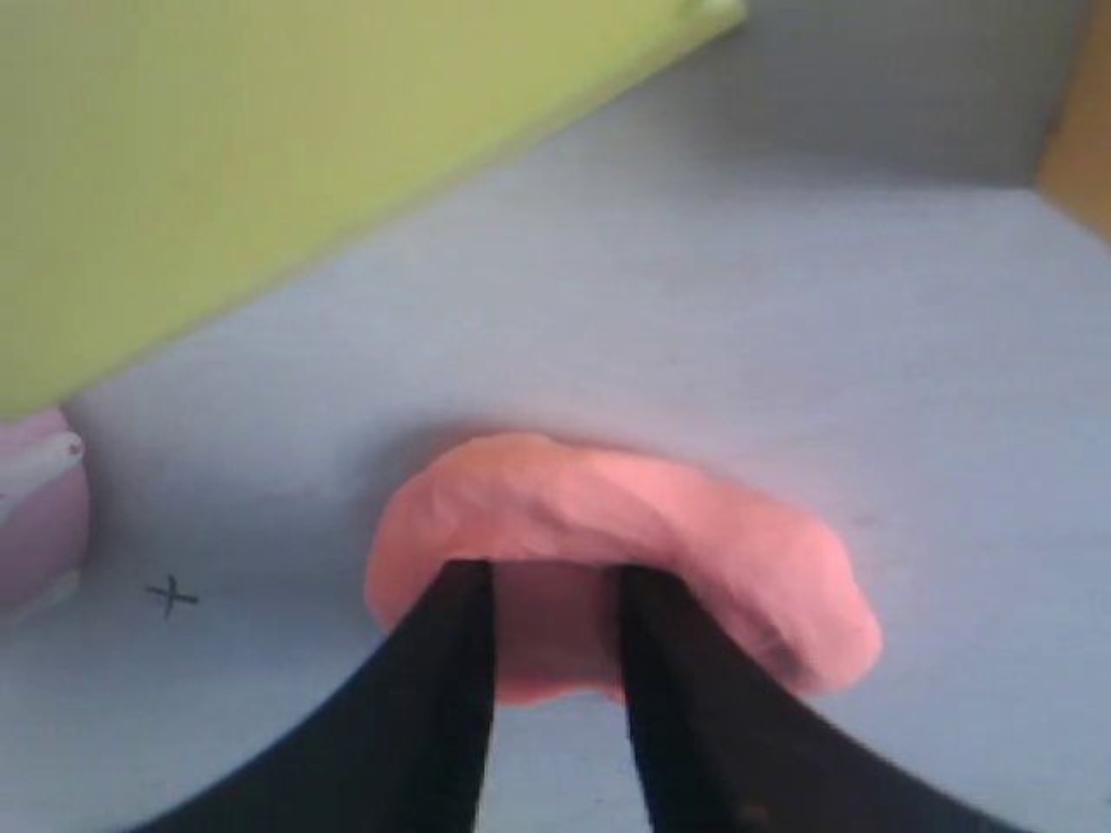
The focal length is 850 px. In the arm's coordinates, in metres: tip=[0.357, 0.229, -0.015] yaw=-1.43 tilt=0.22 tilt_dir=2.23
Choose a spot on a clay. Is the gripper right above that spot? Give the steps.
Clay: pixel (549, 511)
Spot straight below the gripper: (564, 623)
Error right in the picture ≈ -0.002 m
Error up in the picture ≈ 0.019 m
Picture right, in the arm's axes = (cos(yaw), sin(yaw)) = (cos(-1.43), sin(-1.43)) = (0.140, -0.990)
Picture up, in the arm's axes = (-sin(yaw), cos(yaw)) = (0.990, 0.140)
Move = error right * picture right + error up * picture up = -0.002 * (0.140, -0.990) + 0.019 * (0.990, 0.140) = (0.019, 0.005) m
Goal = tip + move = (0.357, 0.229) + (0.019, 0.005) = (0.376, 0.234) m
Length of the move = sqrt(0.019^2 + 0.005^2) = 0.01965 m
Lined up (within 0.02 m)? 0.01965 < 0.02, so yes
